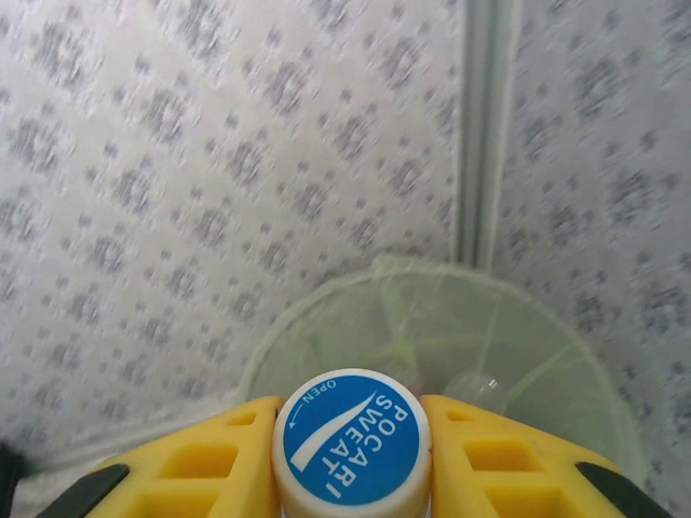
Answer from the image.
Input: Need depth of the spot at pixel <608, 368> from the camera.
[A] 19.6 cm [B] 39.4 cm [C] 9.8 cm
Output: B
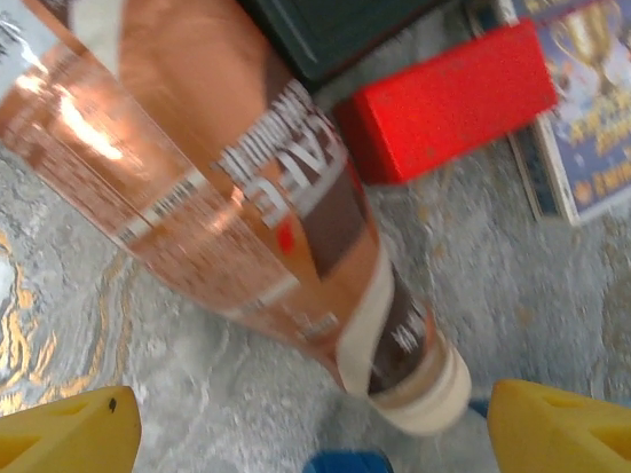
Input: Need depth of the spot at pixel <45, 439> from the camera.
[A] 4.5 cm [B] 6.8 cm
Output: B
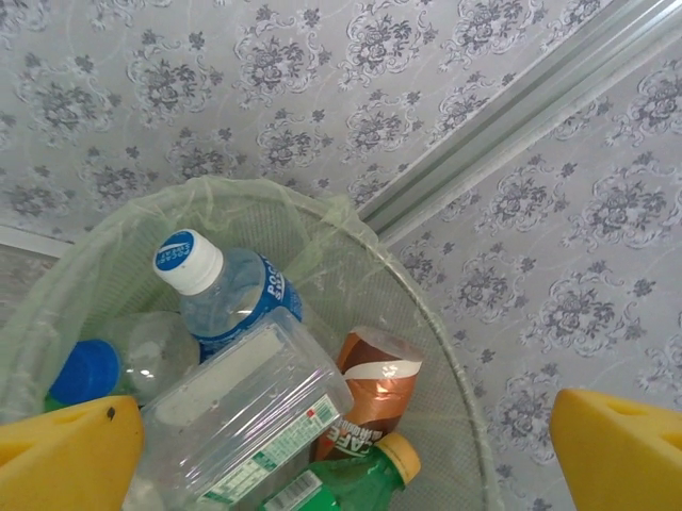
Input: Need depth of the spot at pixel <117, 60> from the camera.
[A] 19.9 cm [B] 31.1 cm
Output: B
